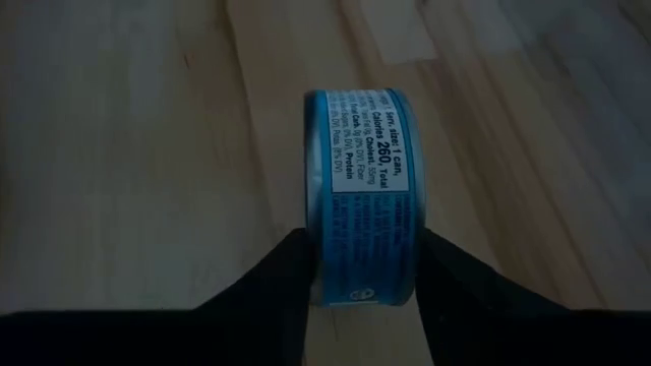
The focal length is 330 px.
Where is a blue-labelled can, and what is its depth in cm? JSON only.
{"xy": [362, 193], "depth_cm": 9.2}
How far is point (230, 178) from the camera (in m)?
0.174
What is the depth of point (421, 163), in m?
0.097
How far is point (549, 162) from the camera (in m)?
0.206
